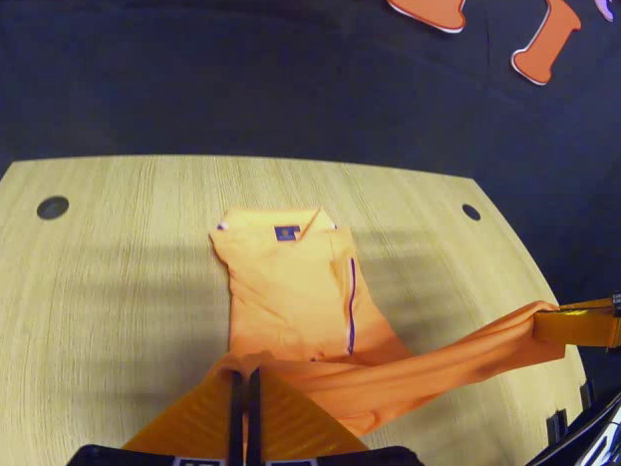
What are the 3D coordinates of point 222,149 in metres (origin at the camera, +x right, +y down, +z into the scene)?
(-0.157, -0.178, 0.553)

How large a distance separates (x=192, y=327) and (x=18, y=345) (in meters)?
0.243

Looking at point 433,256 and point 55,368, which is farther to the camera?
point 433,256

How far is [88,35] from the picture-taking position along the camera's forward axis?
277 millimetres

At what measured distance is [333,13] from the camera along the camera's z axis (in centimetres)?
35.0

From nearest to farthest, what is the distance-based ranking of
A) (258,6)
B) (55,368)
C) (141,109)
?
(55,368) < (258,6) < (141,109)

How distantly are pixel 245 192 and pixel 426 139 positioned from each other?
0.397m

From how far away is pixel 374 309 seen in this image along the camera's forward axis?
16.98 inches

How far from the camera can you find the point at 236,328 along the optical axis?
35.3 centimetres

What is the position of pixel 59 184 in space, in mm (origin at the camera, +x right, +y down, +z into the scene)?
(-450, -109, 442)

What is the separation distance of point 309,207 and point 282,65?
0.914ft

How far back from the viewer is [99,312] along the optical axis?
0.324 m

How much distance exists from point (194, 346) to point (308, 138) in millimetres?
445

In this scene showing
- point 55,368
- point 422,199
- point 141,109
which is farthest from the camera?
point 422,199

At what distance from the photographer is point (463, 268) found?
0.564m

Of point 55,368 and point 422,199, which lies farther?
point 422,199

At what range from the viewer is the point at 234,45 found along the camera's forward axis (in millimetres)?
373

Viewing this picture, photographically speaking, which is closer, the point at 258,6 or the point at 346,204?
the point at 258,6

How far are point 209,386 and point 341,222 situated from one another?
465 millimetres

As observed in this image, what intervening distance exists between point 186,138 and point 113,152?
0.147 metres

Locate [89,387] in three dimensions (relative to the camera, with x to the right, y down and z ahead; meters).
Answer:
(-0.238, 0.200, 0.253)

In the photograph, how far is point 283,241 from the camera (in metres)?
0.484

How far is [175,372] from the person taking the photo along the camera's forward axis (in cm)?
30.0
